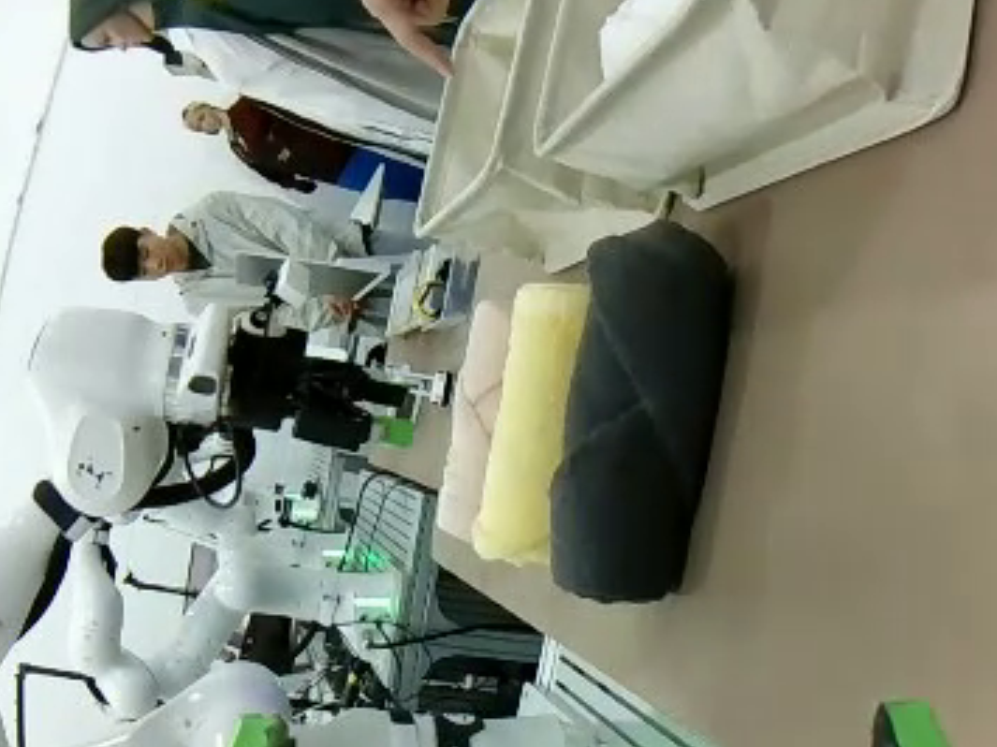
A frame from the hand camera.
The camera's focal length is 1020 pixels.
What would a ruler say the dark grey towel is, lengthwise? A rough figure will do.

About 8 in.

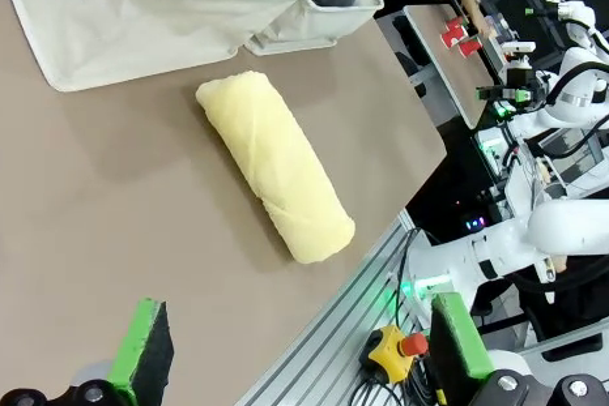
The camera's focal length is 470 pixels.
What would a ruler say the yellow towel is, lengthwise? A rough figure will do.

About 8 in.

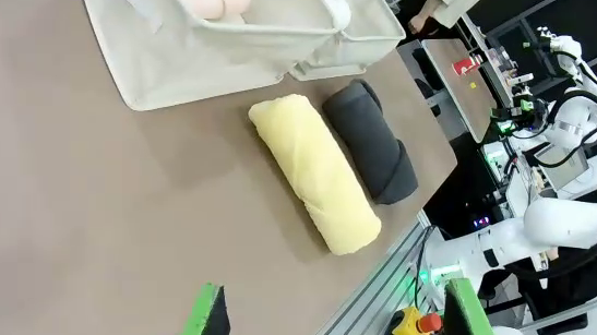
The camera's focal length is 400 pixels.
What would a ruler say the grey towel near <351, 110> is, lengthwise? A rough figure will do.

About 8 in.

